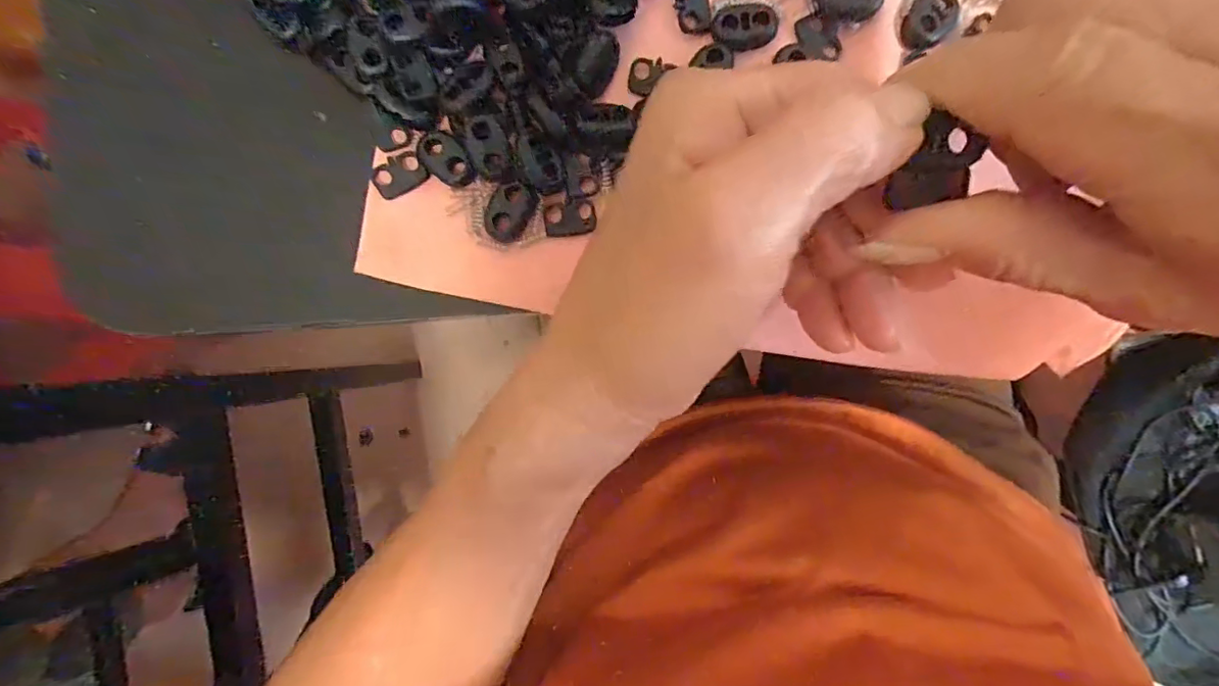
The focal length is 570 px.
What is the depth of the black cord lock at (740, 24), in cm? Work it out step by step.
Edges: (709, 27), (778, 27)
Real span ≈ 2.3 cm
Span in the image = 778 - 709 = 69 px
Depth = focal length · real span / span in the image = 570 · 2.3 / 69 = 19.0 cm
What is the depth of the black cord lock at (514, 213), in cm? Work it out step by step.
Edges: (525, 185), (492, 239)
Real span ≈ 2.2 cm
Span in the image = √((525 - 492)² + (239 - 185)²) = 63 px
Depth = focal length · real span / span in the image = 570 · 2.2 / 63 = 19.9 cm
